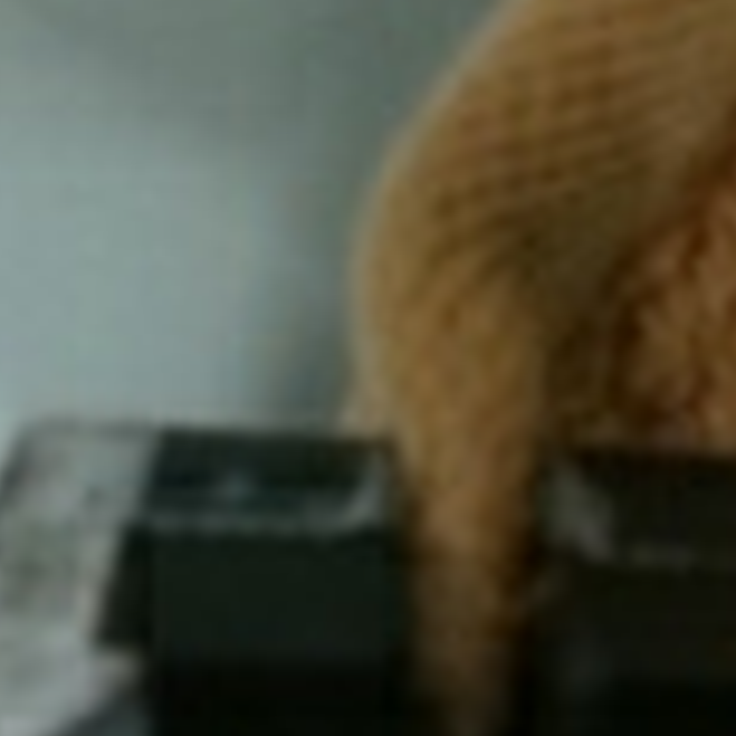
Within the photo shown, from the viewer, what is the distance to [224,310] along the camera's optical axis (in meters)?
0.126

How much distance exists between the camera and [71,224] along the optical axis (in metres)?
0.124

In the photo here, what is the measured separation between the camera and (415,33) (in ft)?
0.382

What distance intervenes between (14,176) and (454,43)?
0.039 m

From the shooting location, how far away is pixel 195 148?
121 millimetres

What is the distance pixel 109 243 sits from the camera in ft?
0.409

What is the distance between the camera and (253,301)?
0.413ft

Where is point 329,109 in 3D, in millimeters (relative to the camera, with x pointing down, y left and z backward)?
(-21, 3, -119)

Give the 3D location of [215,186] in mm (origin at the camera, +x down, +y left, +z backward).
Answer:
(-15, 13, -122)

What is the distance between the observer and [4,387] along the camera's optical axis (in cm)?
13.0

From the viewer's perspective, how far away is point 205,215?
0.123 metres

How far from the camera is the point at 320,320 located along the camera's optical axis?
0.127m

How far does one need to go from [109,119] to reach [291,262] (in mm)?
19

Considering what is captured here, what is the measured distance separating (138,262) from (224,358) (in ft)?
0.037

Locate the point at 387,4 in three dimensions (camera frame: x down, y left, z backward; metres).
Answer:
(-0.029, -0.002, -0.116)
